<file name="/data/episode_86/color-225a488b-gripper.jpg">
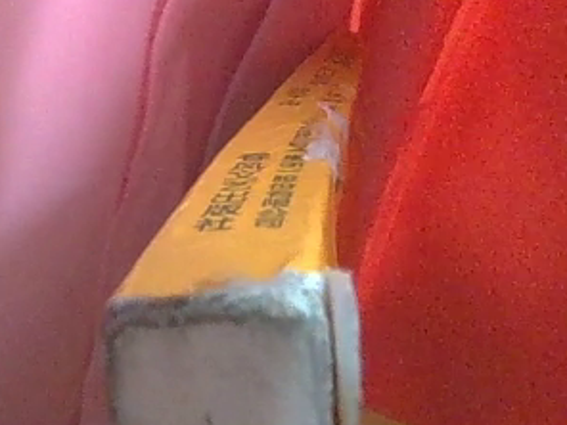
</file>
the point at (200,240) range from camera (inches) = 2.2
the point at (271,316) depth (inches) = 1.9
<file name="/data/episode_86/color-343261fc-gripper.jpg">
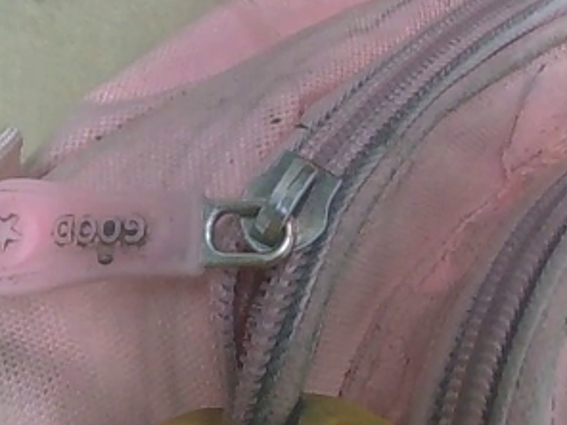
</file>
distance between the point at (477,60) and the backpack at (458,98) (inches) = 0.3
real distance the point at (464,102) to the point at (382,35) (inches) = 0.7
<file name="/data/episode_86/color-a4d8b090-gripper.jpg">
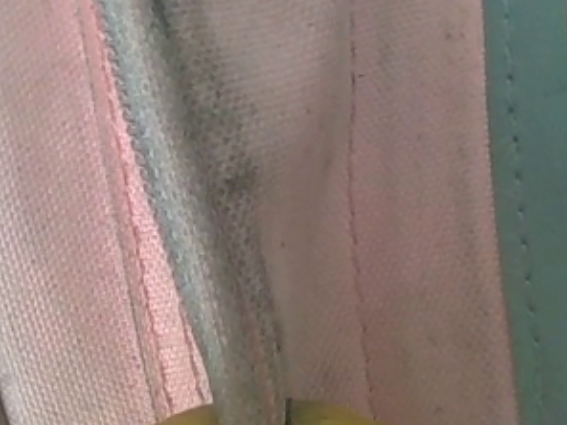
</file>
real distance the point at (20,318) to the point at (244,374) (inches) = 1.6
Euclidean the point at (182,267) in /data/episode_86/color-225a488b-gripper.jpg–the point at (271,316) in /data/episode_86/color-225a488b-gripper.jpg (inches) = 0.3
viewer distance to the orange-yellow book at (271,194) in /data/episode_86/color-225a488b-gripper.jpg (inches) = 2.6
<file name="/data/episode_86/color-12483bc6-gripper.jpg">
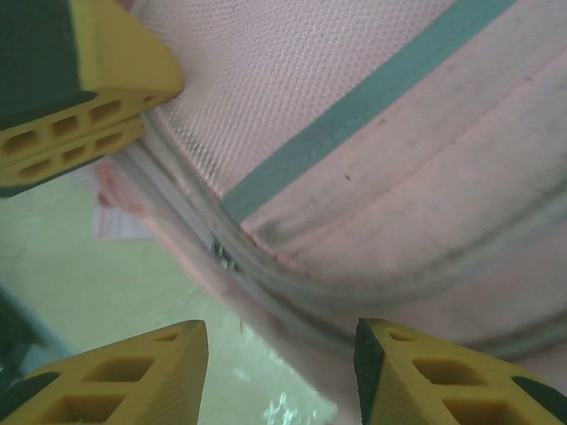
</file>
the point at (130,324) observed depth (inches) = 9.1
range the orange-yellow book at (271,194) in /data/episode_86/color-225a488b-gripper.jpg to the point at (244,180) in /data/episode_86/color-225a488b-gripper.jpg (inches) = 0.2
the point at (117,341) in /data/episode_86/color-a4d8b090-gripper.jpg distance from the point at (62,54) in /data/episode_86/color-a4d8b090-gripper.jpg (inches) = 1.7
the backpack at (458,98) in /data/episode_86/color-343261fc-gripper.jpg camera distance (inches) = 4.9
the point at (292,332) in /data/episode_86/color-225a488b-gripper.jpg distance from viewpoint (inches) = 1.9
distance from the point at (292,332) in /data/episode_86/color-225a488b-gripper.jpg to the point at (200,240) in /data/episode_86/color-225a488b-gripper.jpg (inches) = 0.5
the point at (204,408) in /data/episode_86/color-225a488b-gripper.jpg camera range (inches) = 1.9
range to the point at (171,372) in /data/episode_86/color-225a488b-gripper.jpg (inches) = 1.9
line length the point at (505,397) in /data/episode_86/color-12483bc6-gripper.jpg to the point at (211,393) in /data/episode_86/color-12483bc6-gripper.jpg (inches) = 7.2
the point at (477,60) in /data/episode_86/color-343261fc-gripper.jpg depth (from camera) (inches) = 4.9
